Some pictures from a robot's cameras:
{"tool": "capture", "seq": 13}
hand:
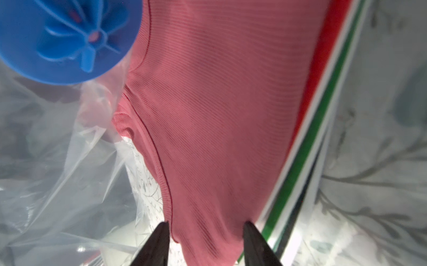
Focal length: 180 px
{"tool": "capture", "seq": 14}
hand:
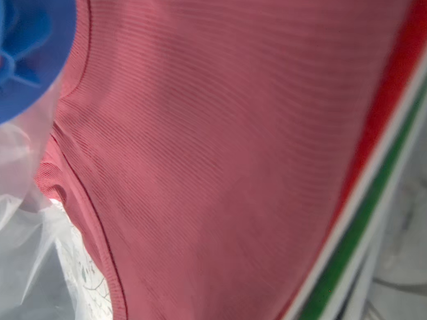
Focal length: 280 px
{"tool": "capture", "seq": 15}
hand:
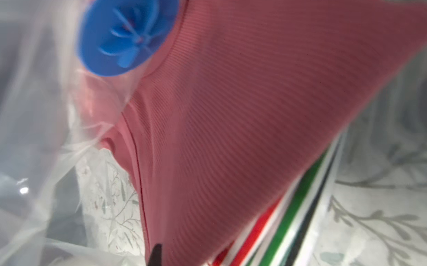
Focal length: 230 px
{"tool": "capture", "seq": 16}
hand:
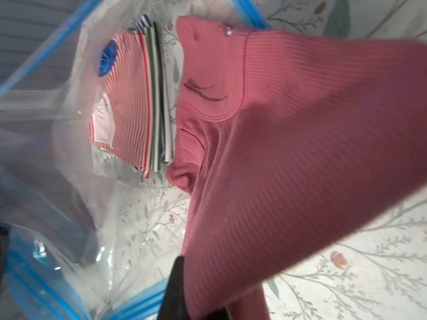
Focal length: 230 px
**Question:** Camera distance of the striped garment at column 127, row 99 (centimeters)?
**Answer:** 36.6cm

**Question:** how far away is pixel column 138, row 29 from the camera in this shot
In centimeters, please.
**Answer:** 31.8cm

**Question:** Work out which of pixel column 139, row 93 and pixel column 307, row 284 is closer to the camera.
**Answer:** pixel column 307, row 284

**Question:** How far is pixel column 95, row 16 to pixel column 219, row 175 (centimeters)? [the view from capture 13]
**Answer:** 9.2cm

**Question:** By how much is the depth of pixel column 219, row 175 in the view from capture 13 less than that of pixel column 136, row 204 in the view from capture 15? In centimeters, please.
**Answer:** 19.9cm

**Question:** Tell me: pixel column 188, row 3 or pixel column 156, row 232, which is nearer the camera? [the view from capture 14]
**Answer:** pixel column 188, row 3

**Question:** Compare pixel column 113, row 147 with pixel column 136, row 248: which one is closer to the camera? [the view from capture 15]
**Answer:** pixel column 113, row 147

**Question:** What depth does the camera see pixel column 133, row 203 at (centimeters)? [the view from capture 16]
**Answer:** 46.7cm

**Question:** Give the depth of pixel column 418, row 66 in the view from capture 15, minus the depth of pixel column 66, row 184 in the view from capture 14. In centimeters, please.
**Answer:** -8.2cm

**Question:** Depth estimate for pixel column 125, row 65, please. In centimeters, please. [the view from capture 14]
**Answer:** 11.1cm

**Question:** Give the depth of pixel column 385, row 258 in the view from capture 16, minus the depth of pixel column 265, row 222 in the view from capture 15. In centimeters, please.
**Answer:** 3.2cm

